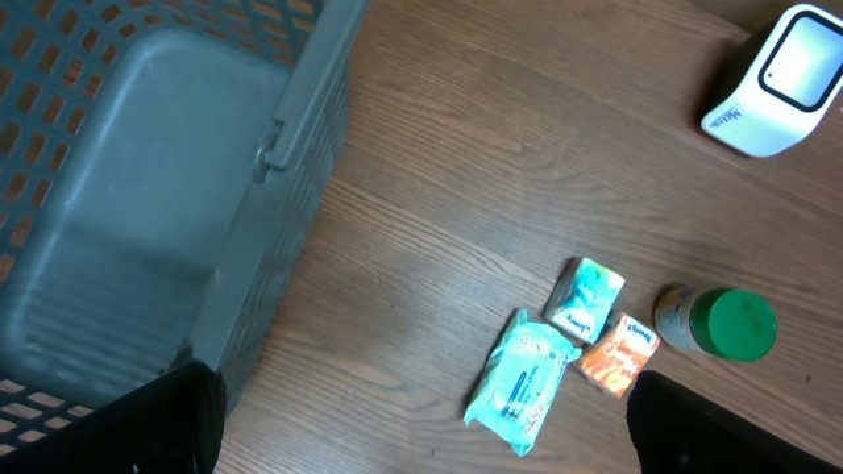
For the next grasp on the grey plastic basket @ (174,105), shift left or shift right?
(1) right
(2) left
2
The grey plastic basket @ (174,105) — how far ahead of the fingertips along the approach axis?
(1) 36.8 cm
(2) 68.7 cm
1
